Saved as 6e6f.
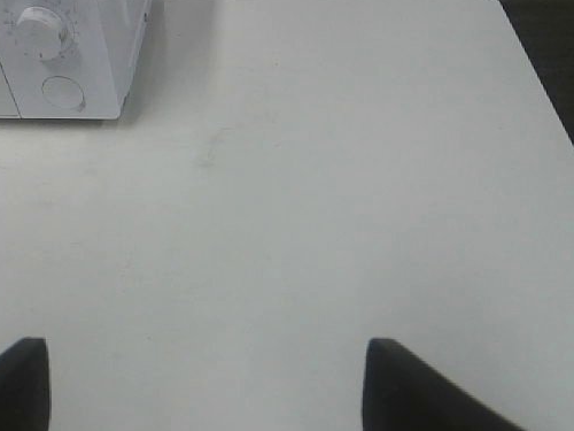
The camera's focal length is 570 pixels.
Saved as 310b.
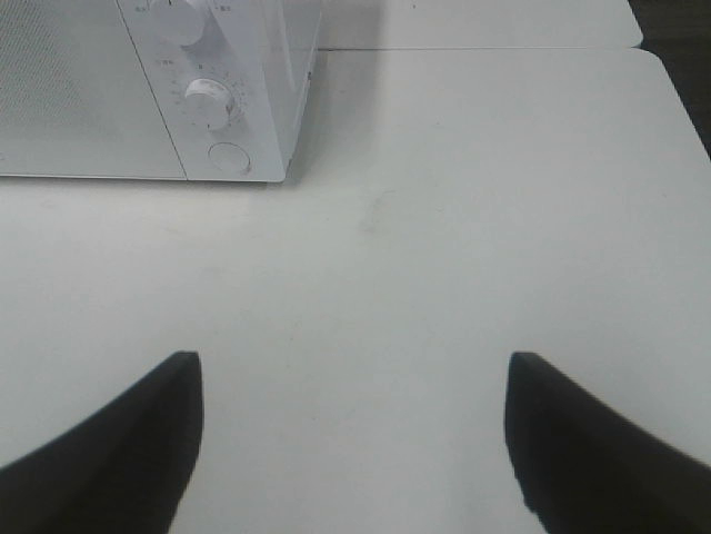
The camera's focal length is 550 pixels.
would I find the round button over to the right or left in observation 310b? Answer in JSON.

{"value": "left"}

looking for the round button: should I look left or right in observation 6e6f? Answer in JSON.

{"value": "left"}

